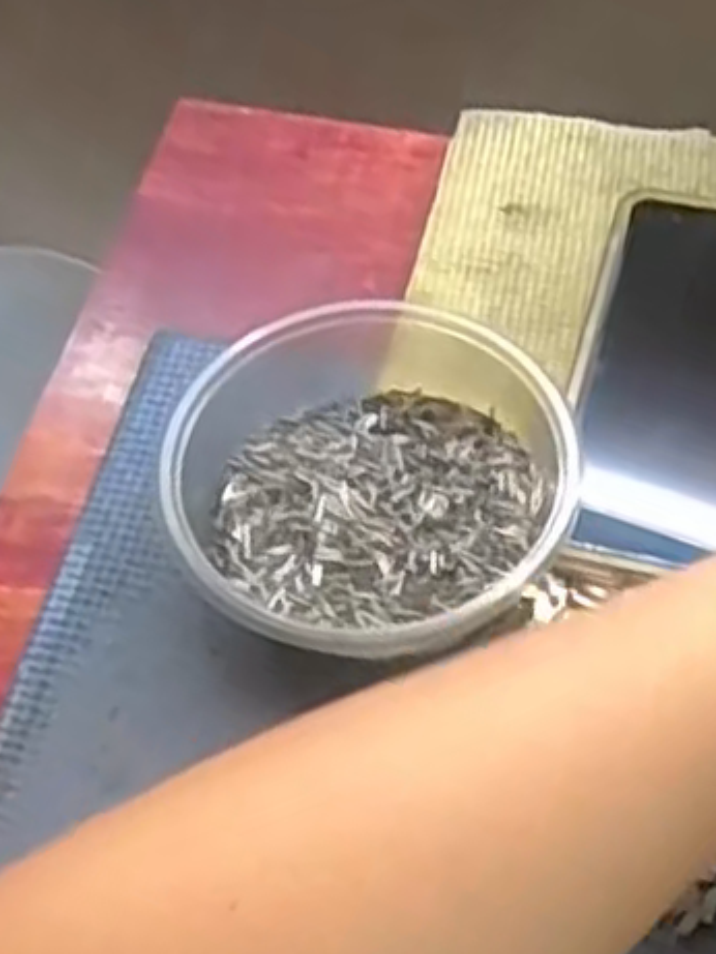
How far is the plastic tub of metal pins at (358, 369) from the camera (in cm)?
39.1
